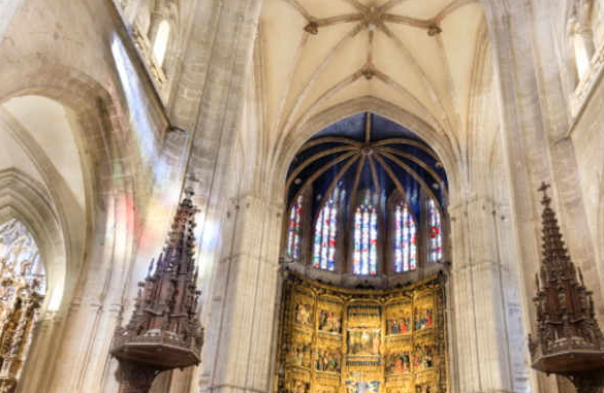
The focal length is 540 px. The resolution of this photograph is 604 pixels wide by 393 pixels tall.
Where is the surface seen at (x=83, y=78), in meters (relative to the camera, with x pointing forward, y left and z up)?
(7.91, 2.89, 1.56)

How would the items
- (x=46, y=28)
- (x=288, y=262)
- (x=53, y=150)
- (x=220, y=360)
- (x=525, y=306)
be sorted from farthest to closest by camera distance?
(x=288, y=262) → (x=220, y=360) → (x=53, y=150) → (x=525, y=306) → (x=46, y=28)

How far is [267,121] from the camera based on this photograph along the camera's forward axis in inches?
789

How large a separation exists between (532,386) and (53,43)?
28.8 ft

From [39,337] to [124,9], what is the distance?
19.9 ft

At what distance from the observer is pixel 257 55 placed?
750 inches

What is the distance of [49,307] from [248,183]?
9.26m

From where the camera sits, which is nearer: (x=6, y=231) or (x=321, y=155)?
(x=6, y=231)

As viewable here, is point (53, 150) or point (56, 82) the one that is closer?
point (56, 82)

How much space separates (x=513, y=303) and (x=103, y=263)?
1336 centimetres

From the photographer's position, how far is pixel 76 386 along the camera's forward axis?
27.8ft

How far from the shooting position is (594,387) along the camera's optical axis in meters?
7.22

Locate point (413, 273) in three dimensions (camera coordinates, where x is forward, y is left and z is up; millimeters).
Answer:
(25160, -5444, -3756)

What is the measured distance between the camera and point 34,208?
13.8 meters

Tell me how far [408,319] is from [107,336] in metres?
16.6

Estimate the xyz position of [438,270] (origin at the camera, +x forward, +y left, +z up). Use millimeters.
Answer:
(23810, -6313, -3429)

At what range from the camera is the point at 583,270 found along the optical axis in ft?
28.2

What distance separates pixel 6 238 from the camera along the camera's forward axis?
60.2ft

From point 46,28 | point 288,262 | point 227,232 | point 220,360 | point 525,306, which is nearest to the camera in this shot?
point 46,28

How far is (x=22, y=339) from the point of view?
646 inches

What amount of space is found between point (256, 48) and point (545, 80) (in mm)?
10613

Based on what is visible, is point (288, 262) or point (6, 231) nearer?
point (6, 231)

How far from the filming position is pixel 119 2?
894cm
